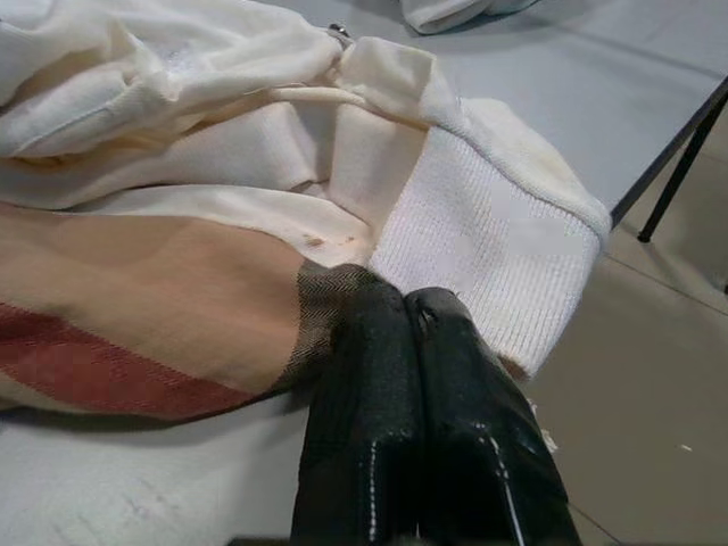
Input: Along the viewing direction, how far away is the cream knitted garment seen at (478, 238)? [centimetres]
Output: 11.2
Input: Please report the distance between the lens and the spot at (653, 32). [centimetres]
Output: 24.1
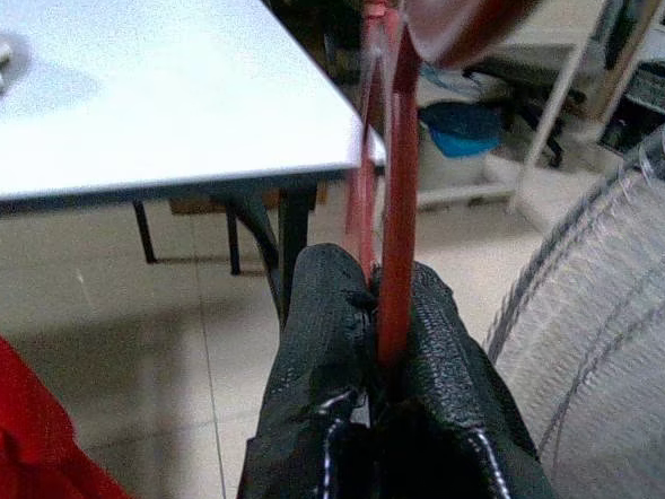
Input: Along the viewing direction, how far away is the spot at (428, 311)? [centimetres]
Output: 6.9
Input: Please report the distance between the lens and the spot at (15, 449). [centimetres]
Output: 30.6
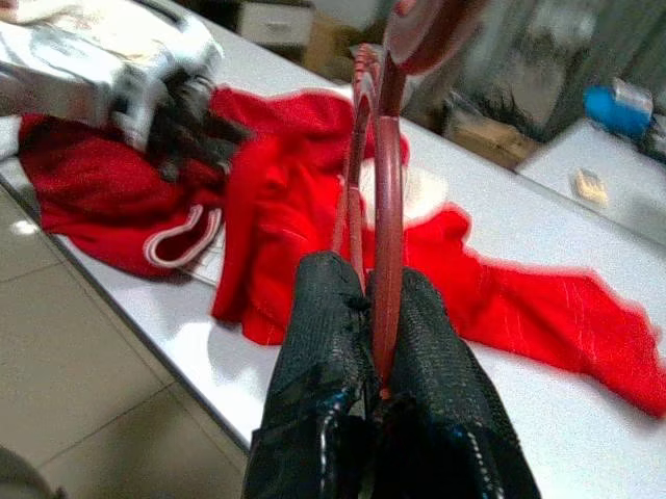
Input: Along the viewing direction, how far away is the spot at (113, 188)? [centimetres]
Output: 34.7
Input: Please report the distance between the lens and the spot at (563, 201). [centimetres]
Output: 80.3
